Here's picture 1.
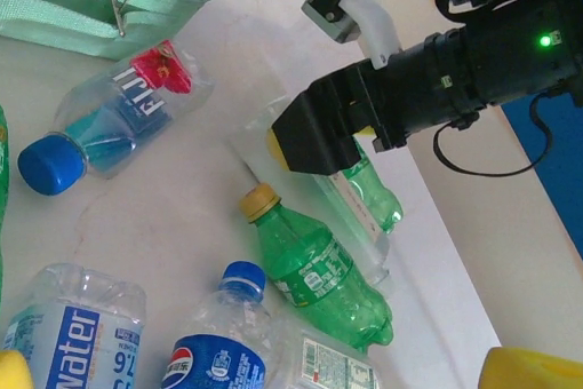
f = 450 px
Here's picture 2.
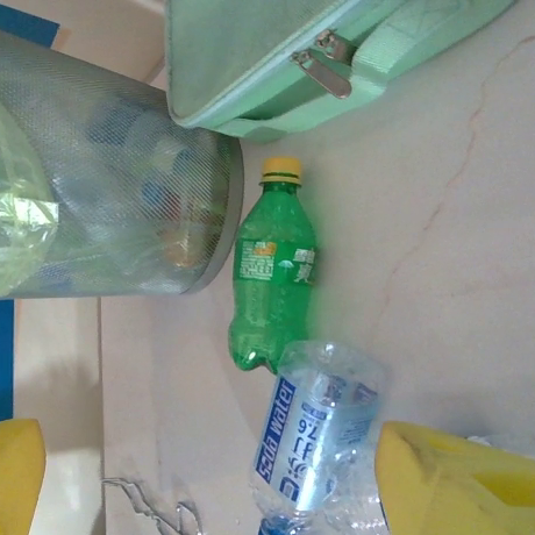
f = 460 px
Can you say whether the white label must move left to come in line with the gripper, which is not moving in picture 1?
Yes.
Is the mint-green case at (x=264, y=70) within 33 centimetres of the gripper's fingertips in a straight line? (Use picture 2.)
Yes.
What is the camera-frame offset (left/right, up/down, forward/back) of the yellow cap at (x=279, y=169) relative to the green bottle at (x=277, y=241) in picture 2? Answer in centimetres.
right 0; up 5; forward 1
